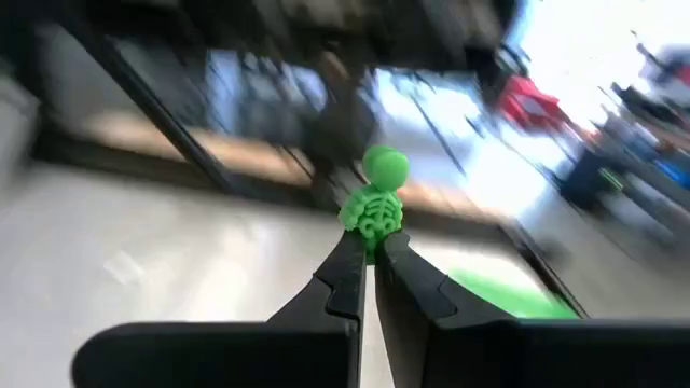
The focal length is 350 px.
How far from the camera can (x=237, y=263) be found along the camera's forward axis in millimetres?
407

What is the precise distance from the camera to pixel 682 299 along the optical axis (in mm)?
2276

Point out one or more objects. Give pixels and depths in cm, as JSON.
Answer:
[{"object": "tiny green skeleton trinket", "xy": [373, 211], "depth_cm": 10.7}]

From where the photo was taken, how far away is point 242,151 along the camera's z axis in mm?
618

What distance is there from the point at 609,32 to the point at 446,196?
3389 mm

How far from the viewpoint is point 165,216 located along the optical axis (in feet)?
1.45

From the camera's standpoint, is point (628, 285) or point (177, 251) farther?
point (628, 285)

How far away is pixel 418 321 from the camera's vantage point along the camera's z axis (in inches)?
2.60

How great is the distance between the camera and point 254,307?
362 millimetres

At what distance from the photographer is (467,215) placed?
645 mm

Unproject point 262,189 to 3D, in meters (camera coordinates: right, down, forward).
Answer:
(-0.121, -0.002, 0.524)

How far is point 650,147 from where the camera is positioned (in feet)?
9.84

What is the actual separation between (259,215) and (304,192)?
8.6 centimetres

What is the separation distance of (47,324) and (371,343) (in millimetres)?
290

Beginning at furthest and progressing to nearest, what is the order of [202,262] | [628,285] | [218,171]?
[628,285], [218,171], [202,262]

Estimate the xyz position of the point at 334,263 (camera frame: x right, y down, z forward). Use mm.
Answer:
(-2, 17, 82)

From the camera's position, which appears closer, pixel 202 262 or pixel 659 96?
pixel 202 262

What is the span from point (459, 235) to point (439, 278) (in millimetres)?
536
